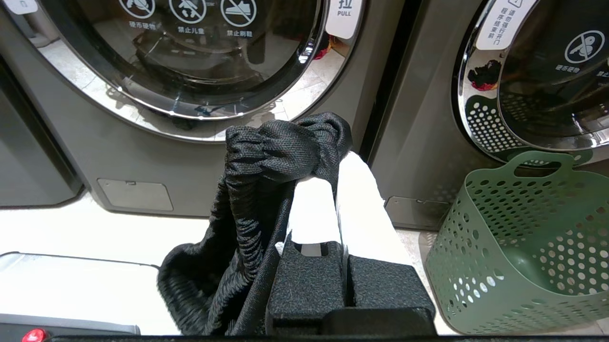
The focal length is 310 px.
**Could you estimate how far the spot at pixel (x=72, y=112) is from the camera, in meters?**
0.591

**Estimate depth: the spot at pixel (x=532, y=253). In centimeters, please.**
84.3

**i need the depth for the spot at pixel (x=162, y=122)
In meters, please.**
0.599

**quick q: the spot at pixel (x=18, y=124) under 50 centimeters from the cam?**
no

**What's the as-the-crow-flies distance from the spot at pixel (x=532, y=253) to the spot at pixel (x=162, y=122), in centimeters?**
98.5

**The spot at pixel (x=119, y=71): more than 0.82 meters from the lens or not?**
no

